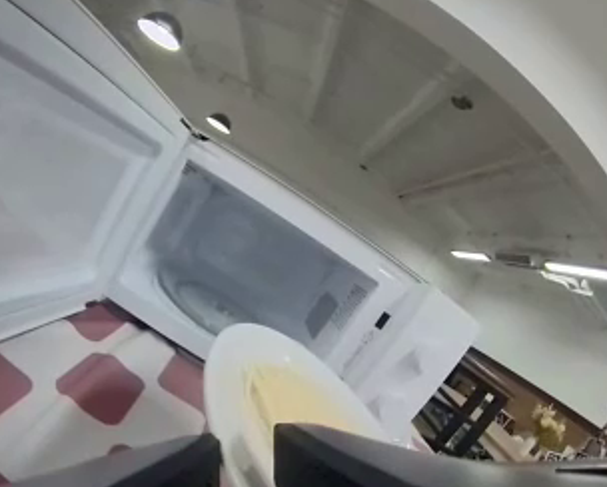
depth order the surface at (366, 32) vs the surface at (344, 86) - farther = the surface at (344, 86)
estimated depth of the surface at (402, 330) = 345 mm
the surface at (382, 400) range from camera = 333 mm
viewer distance to the surface at (198, 286) = 500 mm
the surface at (456, 100) depth estimate = 2505 mm
the surface at (112, 292) depth estimate = 320 mm
spatial distance the surface at (366, 32) to the surface at (402, 330) = 2933 mm
